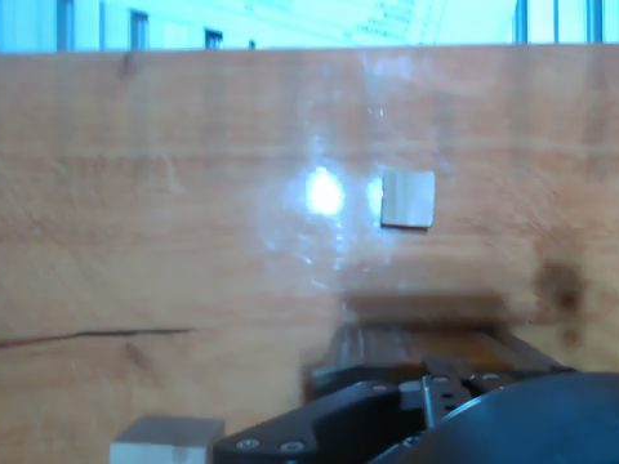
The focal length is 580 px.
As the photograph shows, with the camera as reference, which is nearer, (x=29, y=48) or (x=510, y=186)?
(x=510, y=186)

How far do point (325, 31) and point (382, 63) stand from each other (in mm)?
39

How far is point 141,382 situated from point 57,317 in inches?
2.48

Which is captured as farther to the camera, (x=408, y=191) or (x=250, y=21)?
(x=250, y=21)

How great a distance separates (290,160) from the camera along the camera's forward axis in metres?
0.351

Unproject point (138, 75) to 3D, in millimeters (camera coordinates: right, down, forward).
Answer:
(-102, -94, 359)

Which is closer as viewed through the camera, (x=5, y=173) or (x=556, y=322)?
(x=556, y=322)

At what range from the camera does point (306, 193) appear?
0.350 metres

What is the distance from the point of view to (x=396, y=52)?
349mm

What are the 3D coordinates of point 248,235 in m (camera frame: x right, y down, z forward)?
(-0.037, 0.002, 0.352)

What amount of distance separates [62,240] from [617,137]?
0.337 metres

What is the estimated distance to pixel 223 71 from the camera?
0.356 metres

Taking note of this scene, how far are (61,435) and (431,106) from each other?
0.965 feet

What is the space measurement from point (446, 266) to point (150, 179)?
185 millimetres

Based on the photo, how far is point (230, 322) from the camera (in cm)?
35.1

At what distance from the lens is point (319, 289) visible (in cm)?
34.8

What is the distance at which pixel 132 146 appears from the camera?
1.174 feet

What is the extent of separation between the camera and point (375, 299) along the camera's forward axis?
0.346 m

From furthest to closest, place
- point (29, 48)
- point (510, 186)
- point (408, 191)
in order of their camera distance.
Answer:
point (29, 48) > point (510, 186) > point (408, 191)

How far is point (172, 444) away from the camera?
306mm

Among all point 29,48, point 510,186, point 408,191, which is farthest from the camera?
point 29,48

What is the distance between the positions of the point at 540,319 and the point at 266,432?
10.61 inches

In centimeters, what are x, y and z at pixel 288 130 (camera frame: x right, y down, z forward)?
(-1.3, -6.1, 35.2)
